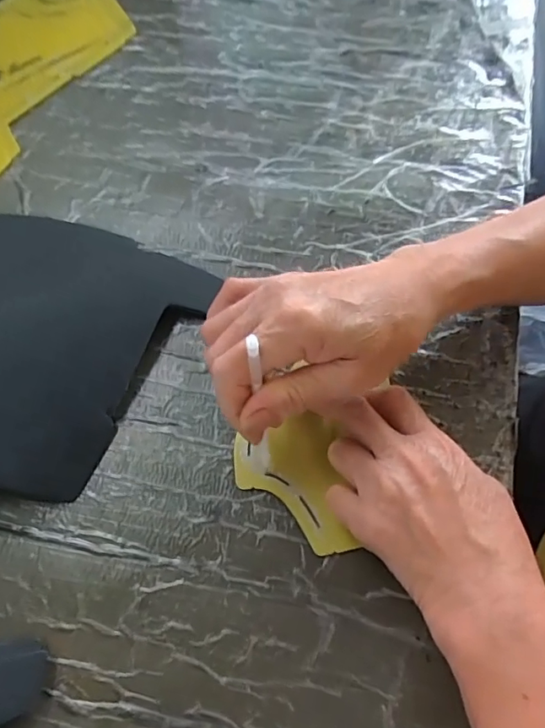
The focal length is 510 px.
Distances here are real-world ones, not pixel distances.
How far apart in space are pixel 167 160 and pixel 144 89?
71 millimetres

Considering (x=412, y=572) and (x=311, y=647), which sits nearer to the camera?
(x=412, y=572)

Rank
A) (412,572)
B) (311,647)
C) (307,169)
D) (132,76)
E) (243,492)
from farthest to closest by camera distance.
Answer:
(132,76) → (307,169) → (243,492) → (311,647) → (412,572)

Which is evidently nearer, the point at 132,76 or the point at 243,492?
the point at 243,492

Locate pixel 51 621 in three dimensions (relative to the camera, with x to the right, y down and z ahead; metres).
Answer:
(-0.125, 0.145, 0.275)

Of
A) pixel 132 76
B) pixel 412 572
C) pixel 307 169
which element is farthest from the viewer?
pixel 132 76

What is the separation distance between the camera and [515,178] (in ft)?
1.244

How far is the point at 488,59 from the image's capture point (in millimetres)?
417

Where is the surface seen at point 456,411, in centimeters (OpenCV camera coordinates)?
(11.3, 3.0, 31.6)

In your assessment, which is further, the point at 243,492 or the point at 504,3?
the point at 504,3

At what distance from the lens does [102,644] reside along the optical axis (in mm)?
270

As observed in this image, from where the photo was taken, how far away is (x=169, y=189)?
15.26 inches

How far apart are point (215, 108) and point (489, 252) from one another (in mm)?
253

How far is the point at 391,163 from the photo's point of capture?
0.388 meters

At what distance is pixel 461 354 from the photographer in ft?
1.074

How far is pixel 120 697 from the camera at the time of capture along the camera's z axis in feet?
0.852

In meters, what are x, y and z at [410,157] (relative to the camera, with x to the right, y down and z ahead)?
(0.099, -0.147, 0.388)

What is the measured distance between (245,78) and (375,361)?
29.3 cm

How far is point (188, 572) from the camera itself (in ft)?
0.935

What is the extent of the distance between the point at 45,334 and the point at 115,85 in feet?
0.751

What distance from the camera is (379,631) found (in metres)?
0.269

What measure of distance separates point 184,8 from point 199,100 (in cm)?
9.3

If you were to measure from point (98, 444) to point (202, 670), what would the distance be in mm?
144
